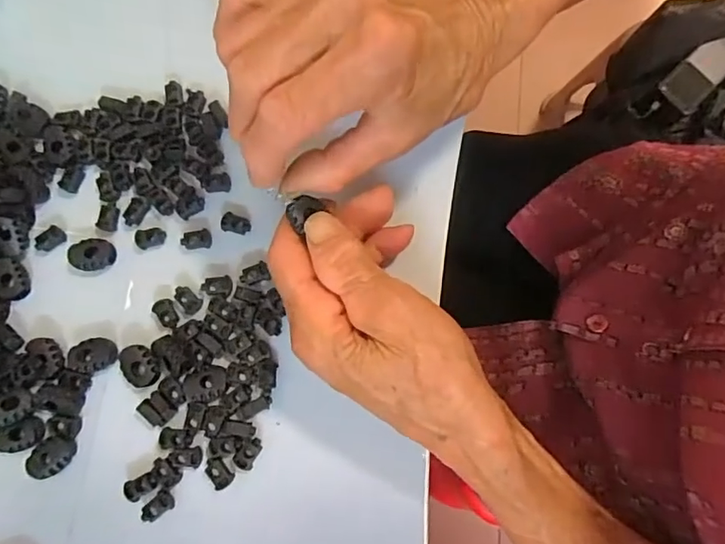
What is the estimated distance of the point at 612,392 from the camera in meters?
0.315

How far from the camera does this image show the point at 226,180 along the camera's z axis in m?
0.284

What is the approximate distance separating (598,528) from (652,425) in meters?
0.093

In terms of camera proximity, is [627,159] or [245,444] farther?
[627,159]

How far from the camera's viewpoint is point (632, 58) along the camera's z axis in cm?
68.6

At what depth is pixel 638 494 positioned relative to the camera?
295 millimetres

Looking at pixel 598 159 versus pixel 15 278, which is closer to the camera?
pixel 15 278

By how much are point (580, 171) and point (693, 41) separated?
43.0 centimetres

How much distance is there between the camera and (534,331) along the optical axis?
368 millimetres

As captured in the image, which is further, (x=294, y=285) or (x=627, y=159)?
(x=627, y=159)

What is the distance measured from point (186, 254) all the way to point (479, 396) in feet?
0.550

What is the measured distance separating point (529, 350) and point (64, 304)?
0.289 metres

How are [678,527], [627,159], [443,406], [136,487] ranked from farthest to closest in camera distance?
[627,159] > [678,527] > [136,487] > [443,406]

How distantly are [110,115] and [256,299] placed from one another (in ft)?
0.435

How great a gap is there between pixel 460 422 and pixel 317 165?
121 mm

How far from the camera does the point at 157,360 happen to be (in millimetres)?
265

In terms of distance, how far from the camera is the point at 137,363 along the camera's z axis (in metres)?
0.264

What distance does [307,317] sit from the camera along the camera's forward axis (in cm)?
21.6

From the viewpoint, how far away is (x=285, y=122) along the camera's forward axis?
0.615 ft

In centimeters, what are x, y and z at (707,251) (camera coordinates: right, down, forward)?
(18.5, -1.1, 28.4)

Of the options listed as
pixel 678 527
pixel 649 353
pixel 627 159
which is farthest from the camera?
pixel 627 159

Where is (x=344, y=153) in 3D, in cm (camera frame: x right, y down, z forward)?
(-0.8, -5.0, 22.4)

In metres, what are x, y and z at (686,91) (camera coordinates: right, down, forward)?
(0.413, -0.230, 0.675)
